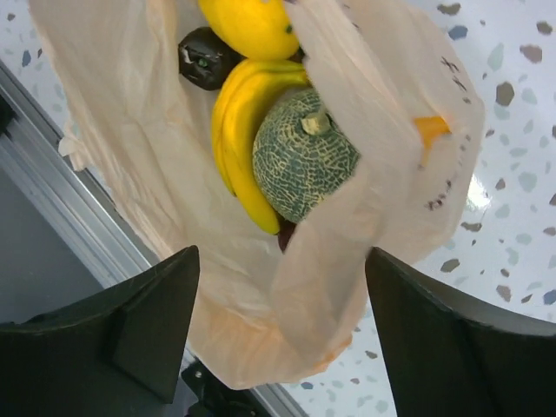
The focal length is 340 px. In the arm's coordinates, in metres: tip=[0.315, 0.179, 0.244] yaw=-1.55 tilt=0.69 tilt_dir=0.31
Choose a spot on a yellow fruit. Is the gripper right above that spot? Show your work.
Yellow fruit: at (251, 22)
Spot straight below the gripper: (317, 204)
Offset right in the image ≈ -0.055 m
Offset up in the image ≈ 0.135 m
Image right, in the arm's axes = (cos(yaw), sin(yaw)) = (cos(-1.55), sin(-1.55)) = (0.021, -1.000)
Image up, in the arm's axes = (-sin(yaw), cos(yaw)) = (1.000, 0.021)
Move = offset right * image right + offset up * image up = -0.055 * (0.021, -1.000) + 0.135 * (1.000, 0.021) = (0.134, 0.058) m
Target = tip + move = (0.315, 0.179) + (0.134, 0.058) = (0.449, 0.237) m
Distance to move = sqrt(0.134^2 + 0.058^2) = 0.146 m
Lined up (within 0.02 m)? 0.146 >= 0.02, so no
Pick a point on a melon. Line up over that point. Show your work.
Melon: at (301, 156)
Spot straight below the gripper: (317, 204)
Offset right in the image ≈ -0.013 m
Offset up in the image ≈ 0.035 m
Image right, in the arm's axes = (cos(yaw), sin(yaw)) = (cos(-1.55), sin(-1.55)) = (0.021, -1.000)
Image up, in the arm's axes = (-sin(yaw), cos(yaw)) = (1.000, 0.021)
Move = offset right * image right + offset up * image up = -0.013 * (0.021, -1.000) + 0.035 * (1.000, 0.021) = (0.035, 0.014) m
Target = tip + move = (0.315, 0.179) + (0.035, 0.014) = (0.350, 0.193) m
Distance to move = sqrt(0.035^2 + 0.014^2) = 0.038 m
Already lined up (within 0.02 m)? 0.038 >= 0.02, so no
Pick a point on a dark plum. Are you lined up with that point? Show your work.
Dark plum: at (201, 56)
Spot straight below the gripper: (317, 204)
Offset right in the image ≈ -0.114 m
Offset up in the image ≈ 0.120 m
Image right, in the arm's axes = (cos(yaw), sin(yaw)) = (cos(-1.55), sin(-1.55)) = (0.021, -1.000)
Image up, in the arm's axes = (-sin(yaw), cos(yaw)) = (1.000, 0.021)
Move = offset right * image right + offset up * image up = -0.114 * (0.021, -1.000) + 0.120 * (1.000, 0.021) = (0.118, 0.117) m
Target = tip + move = (0.315, 0.179) + (0.118, 0.117) = (0.433, 0.296) m
Distance to move = sqrt(0.118^2 + 0.117^2) = 0.166 m
Lined up (within 0.02 m)? 0.166 >= 0.02, so no
